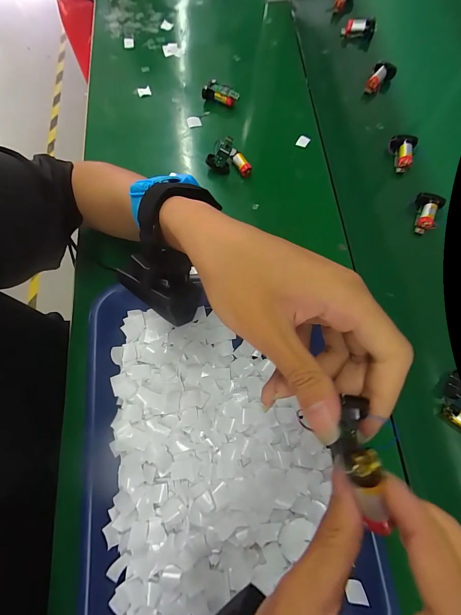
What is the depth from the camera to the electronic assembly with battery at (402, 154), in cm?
40.3
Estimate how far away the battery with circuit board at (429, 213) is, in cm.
37.1
